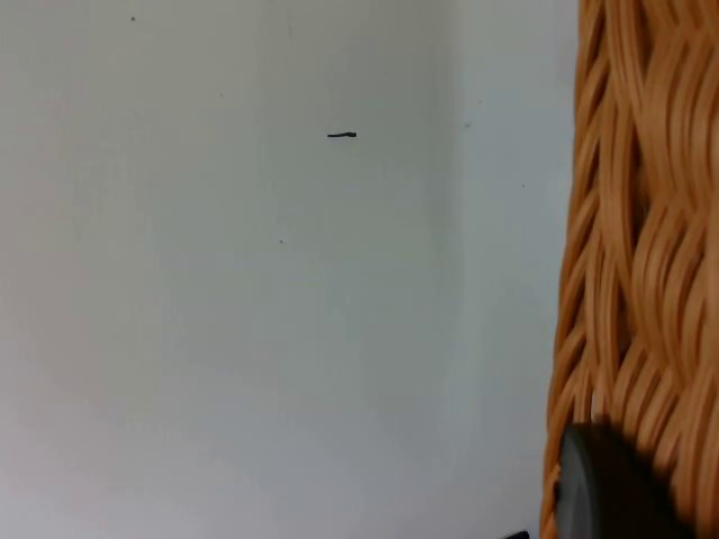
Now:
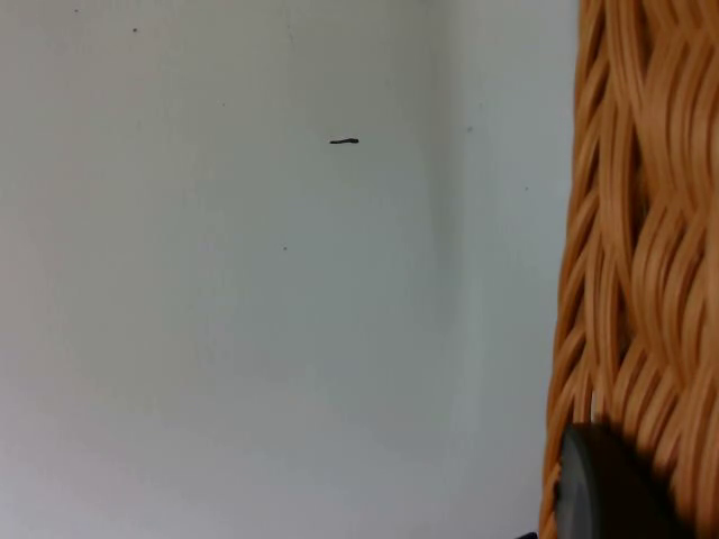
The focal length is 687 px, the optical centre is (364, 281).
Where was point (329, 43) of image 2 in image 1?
[328, 36]
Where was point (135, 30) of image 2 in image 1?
[133, 19]
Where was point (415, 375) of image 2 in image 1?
[409, 371]
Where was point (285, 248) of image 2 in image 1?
[282, 242]
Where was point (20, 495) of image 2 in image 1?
[12, 487]
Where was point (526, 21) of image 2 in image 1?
[525, 18]
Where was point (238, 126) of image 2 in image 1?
[236, 119]
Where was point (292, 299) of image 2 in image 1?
[288, 293]
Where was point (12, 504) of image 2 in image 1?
[4, 496]
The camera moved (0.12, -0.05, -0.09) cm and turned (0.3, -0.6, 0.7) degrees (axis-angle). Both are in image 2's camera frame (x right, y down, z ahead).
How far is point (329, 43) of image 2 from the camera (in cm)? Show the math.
In image 1: (328, 36)
Lens distortion: small
Without the rotation = (328, 36) rotated by (-0.3, 0.6, -0.7) degrees = (332, 41)
Parallax in x = 332 - 329 = 3 px, too small to triangulate
Depth by eye ≈ 31.2 cm
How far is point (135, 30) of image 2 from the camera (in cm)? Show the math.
In image 1: (133, 19)
Lens distortion: small
Without the rotation = (133, 19) rotated by (-0.3, 0.6, -0.7) degrees = (138, 27)
Parallax in x = 138 - 135 = 3 px, too small to triangulate
Depth by eye ≈ 28.0 cm
